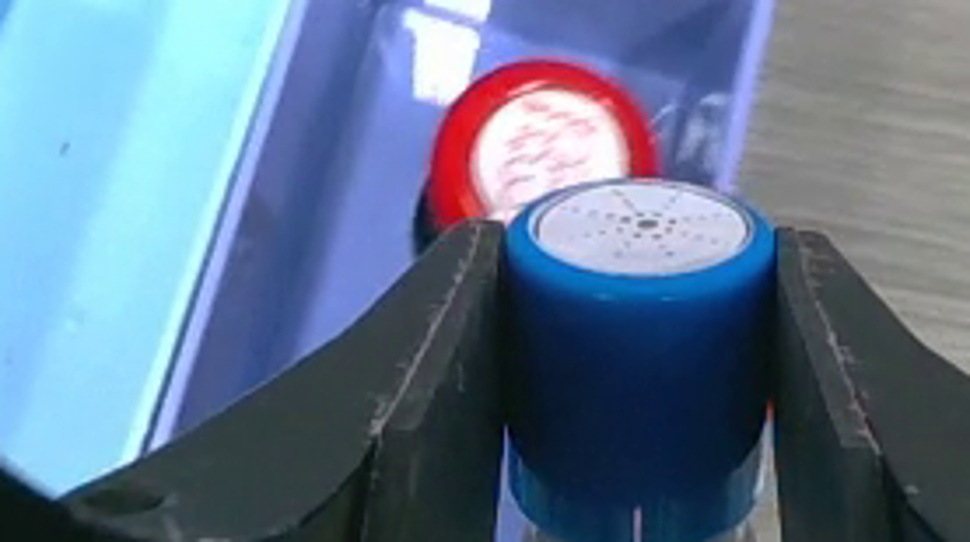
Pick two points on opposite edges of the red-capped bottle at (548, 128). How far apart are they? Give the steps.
True size ≈ 3.2 cm
Edge pixels: (431, 166), (635, 101)
Size in the image = √((635 − 431)² + (166 − 101)²) = 214 px
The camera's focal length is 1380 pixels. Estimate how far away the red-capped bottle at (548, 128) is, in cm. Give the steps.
Distance = focal length × true size / size in the image = 1380 × 3.2 / 214 = 20.6 cm
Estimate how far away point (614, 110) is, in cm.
21.1
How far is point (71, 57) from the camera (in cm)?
27.9
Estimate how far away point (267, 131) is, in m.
0.210
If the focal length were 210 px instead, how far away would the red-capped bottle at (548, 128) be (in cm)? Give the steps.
Distance = focal length × true size / size in the image = 210 × 3.2 / 214 = 3.1 cm
